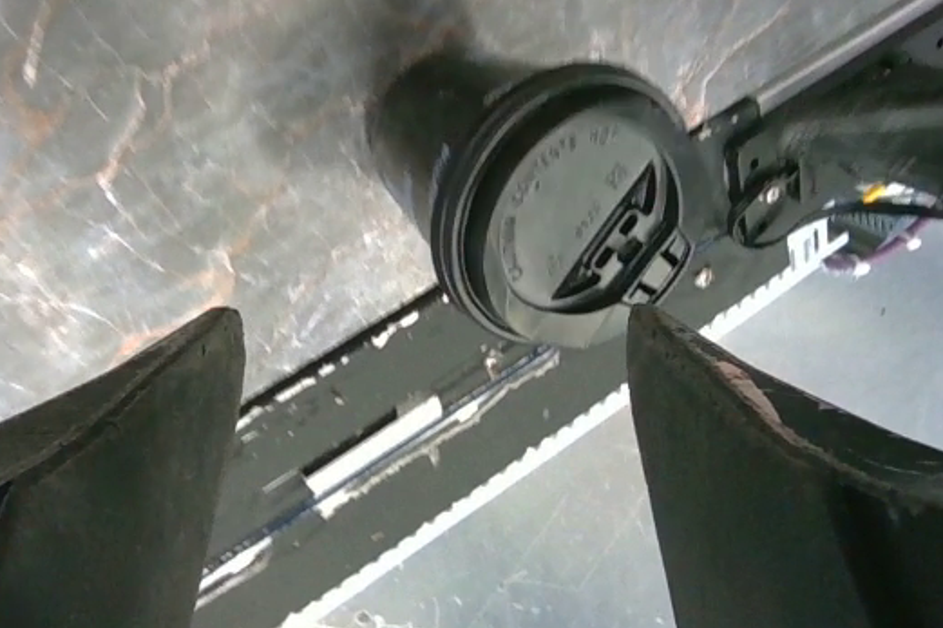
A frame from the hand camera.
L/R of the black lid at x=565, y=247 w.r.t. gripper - right
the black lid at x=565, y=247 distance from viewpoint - 9 in
